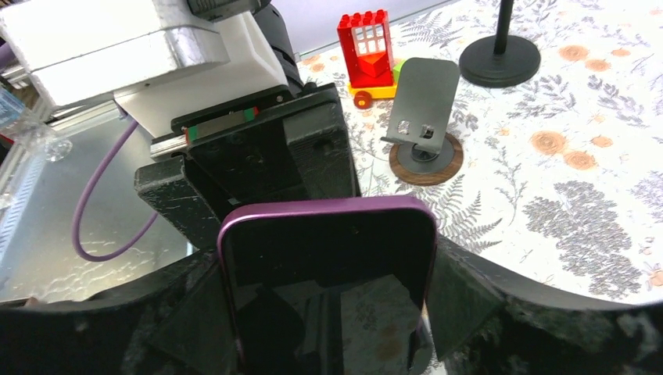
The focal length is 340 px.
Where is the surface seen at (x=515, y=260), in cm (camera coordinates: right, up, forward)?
(18.3, -7.0, 34.0)

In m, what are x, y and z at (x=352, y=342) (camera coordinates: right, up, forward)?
(0.007, -0.060, 0.134)

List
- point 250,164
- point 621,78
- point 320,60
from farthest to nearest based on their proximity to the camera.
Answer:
point 320,60
point 621,78
point 250,164

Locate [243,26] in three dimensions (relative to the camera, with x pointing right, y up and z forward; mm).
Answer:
(-30, 54, 110)

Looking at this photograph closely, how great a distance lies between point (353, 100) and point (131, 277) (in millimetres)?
412

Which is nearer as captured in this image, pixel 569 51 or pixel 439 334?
pixel 439 334

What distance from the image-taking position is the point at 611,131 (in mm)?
397

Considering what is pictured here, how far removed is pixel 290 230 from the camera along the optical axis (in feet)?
0.362

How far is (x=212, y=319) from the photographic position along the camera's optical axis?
0.331ft

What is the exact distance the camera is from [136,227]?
0.505 meters

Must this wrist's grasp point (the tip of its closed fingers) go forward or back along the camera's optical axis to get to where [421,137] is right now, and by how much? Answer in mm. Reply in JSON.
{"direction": "forward", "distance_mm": 235}

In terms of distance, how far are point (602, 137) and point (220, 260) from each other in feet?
1.518

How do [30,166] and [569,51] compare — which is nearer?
[569,51]

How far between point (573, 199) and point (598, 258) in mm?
69

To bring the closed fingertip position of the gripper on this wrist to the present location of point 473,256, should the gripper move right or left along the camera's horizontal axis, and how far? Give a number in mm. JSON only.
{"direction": "right", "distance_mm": 44}

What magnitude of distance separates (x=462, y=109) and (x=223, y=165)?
421 millimetres

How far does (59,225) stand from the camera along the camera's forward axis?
555 mm

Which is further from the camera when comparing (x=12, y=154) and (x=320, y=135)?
(x=12, y=154)

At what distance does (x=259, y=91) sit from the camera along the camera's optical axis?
0.132m

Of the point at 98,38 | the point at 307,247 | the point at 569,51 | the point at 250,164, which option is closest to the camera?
the point at 98,38

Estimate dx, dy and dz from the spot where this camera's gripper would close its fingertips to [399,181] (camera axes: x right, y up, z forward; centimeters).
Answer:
(8.3, 3.1, 28.3)

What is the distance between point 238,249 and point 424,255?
6.4 centimetres

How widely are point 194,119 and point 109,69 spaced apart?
0.170 feet

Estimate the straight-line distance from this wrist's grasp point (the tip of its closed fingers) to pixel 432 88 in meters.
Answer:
0.276

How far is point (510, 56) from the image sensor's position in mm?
488

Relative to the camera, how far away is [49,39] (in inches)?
3.04

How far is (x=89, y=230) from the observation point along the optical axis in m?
0.529
